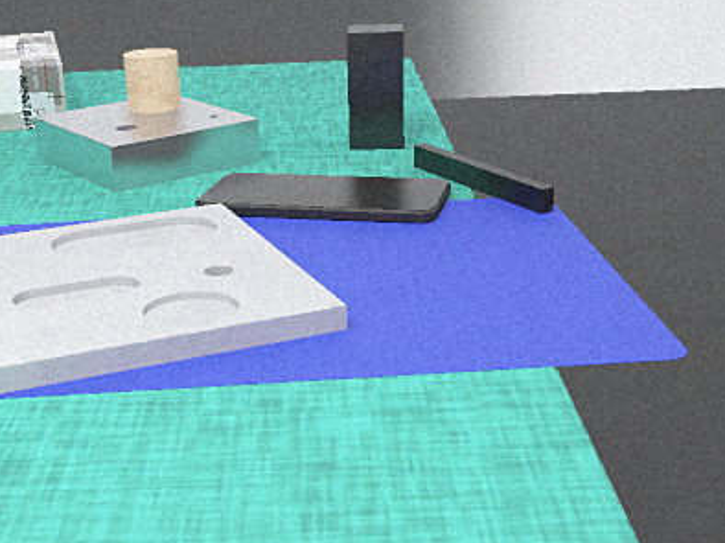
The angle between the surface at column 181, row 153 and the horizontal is 90 deg.
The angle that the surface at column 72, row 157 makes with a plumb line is 0 deg.
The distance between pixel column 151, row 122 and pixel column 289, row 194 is 5.9 inches.
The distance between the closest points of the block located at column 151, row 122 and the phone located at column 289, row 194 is 1.4 inches.
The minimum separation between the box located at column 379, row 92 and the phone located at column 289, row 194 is 3.8 inches.
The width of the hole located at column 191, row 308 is 1.8 inches.
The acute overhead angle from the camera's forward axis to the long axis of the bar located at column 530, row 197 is 31 deg.
